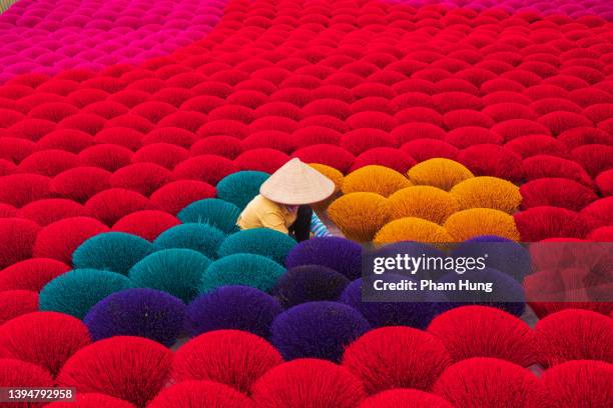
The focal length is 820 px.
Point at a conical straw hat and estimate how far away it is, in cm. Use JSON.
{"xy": [296, 185], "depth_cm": 464.6}
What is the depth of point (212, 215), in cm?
483.3
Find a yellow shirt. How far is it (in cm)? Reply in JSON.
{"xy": [265, 215], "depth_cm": 467.1}
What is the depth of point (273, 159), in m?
5.414
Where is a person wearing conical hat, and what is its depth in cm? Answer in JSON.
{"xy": [289, 202], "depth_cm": 458.9}
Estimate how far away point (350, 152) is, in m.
5.605
